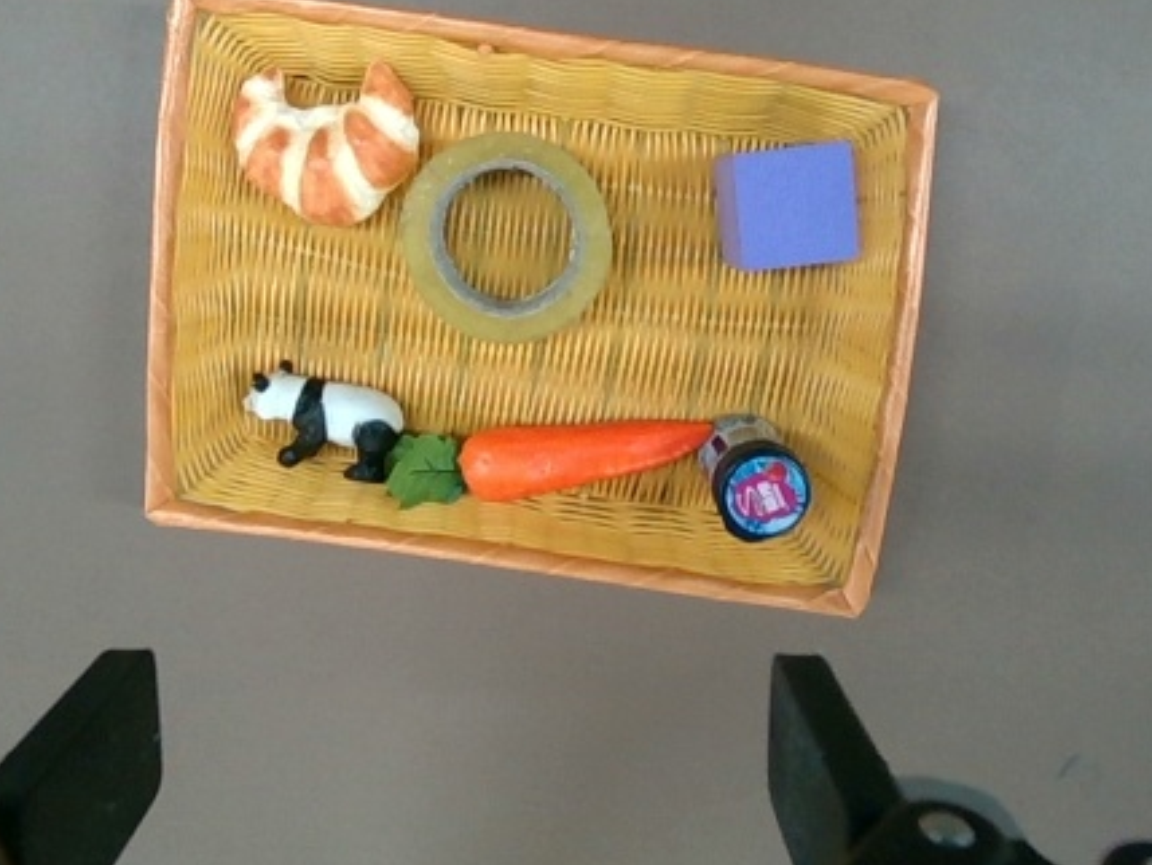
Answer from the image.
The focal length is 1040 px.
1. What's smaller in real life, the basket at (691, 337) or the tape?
the tape
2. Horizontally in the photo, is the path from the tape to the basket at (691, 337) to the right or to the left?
right
